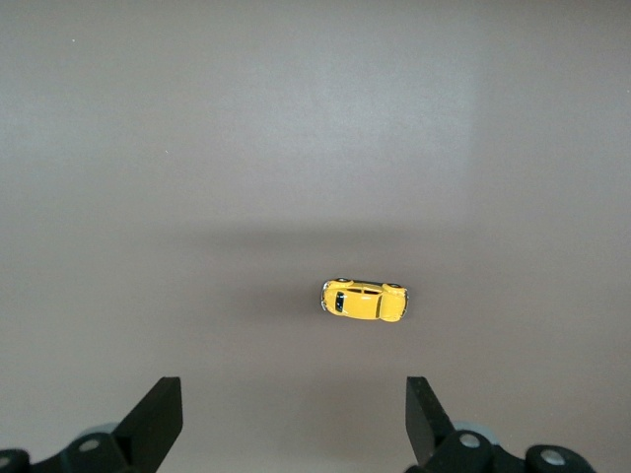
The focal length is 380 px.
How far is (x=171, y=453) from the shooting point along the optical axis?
567 mm

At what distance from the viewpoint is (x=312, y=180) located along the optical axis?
19.10 inches

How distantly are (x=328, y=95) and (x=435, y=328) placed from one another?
0.335m

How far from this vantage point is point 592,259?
49.2 centimetres

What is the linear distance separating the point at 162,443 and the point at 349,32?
0.459m

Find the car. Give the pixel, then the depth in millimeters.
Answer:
[362,299], 474 millimeters

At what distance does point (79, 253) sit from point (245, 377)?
284 mm

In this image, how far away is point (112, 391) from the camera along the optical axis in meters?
0.550

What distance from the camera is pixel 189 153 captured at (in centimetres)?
48.3

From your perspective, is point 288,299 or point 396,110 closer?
point 396,110

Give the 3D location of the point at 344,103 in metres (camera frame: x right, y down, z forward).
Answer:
(0.032, -0.167, 0.466)

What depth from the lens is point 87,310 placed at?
0.528 meters

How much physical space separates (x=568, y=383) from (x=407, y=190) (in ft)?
1.160

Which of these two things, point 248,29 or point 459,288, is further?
point 459,288

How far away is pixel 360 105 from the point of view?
18.34 inches

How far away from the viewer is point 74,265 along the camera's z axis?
0.516m

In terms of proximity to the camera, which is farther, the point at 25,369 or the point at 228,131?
the point at 25,369

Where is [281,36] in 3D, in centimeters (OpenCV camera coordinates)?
(-4.4, -24.4, 45.4)
